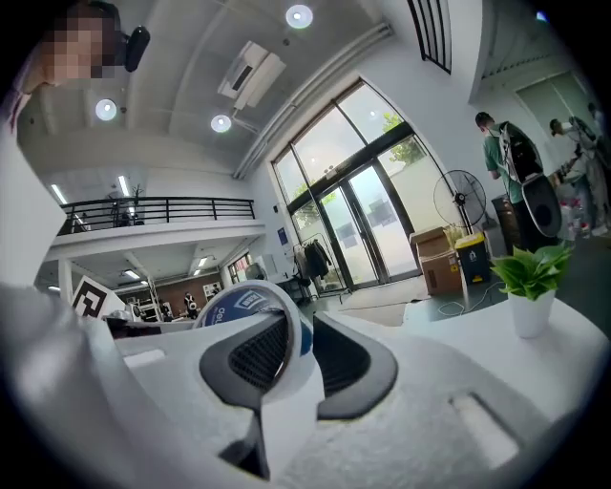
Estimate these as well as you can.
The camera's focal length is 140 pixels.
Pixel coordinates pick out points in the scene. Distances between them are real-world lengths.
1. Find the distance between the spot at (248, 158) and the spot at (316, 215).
around 294.6cm
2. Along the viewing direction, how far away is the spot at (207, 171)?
around 400.7cm
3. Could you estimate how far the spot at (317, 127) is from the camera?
around 320.5cm
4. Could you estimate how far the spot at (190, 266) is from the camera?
around 554.5cm
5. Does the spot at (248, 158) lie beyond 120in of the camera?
yes
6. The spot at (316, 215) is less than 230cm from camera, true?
no
